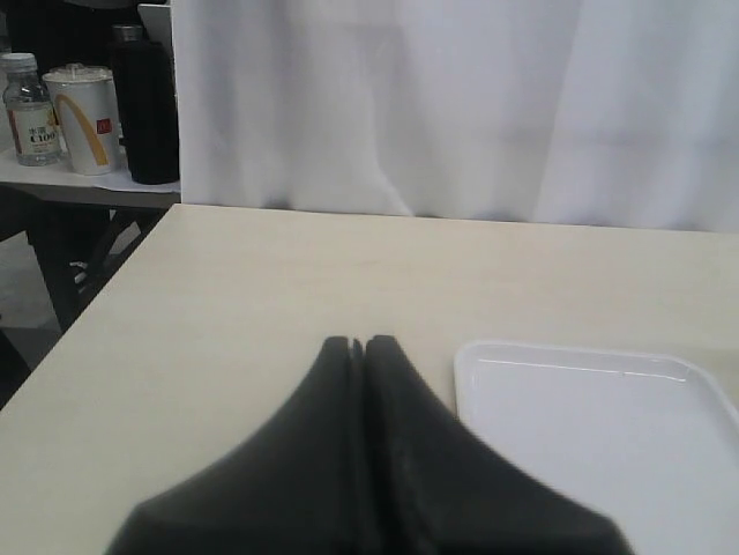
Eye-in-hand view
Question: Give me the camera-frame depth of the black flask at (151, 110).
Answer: 75 cm from the camera.

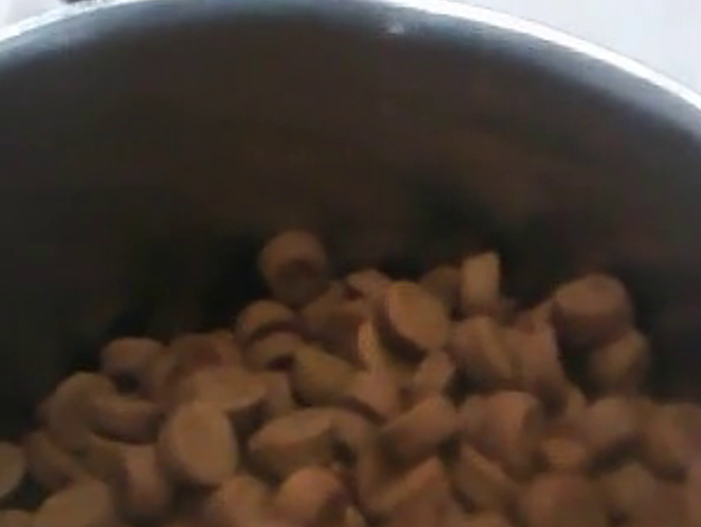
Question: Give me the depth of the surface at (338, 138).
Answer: 11 cm from the camera.

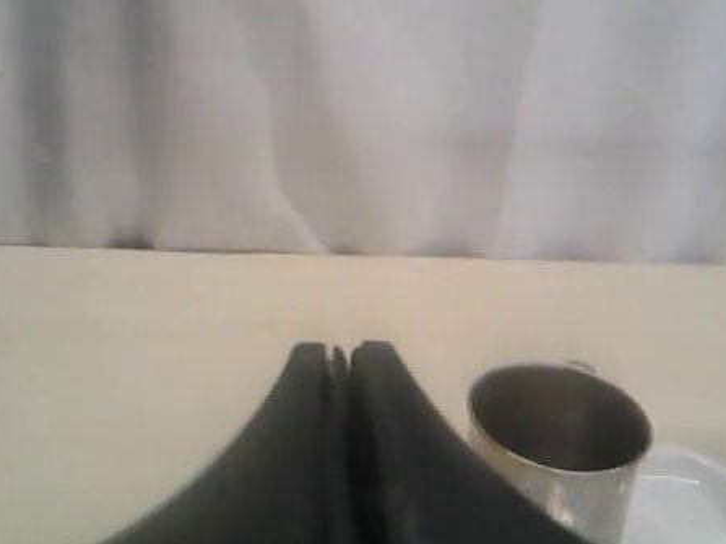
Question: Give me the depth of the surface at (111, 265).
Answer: 66 cm from the camera.

